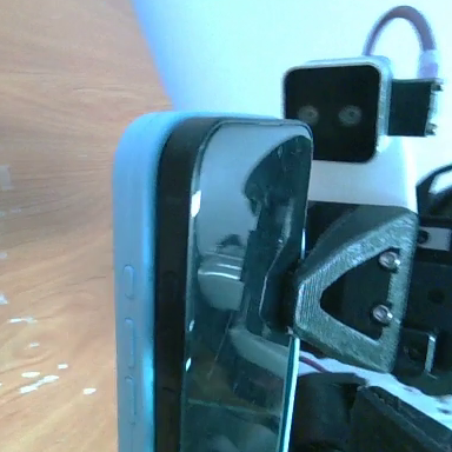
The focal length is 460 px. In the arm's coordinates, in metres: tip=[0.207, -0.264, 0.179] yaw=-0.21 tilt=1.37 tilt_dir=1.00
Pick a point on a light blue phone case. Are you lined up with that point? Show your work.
Light blue phone case: pixel (138, 318)
Going straight down, the gripper lands at: (165, 415)
Offset right in the picture ≈ -0.015 m
Offset up in the picture ≈ 0.015 m
Picture right, in the arm's axes = (cos(yaw), sin(yaw)) = (cos(-0.21), sin(-0.21)) = (0.978, -0.208)
Picture up, in the arm's axes = (-sin(yaw), cos(yaw)) = (0.208, 0.978)
Move = offset right × picture right + offset up × picture up = -0.015 × (0.978, -0.208) + 0.015 × (0.208, 0.978) = (-0.012, 0.018) m
Goal = tip + move = (0.207, -0.264) + (-0.012, 0.018) = (0.195, -0.246) m
Length of the move = √((-0.012)² + 0.018²) = 0.022 m
Lined up (within 0.02 m)? 0.022 ≥ 0.02, so no
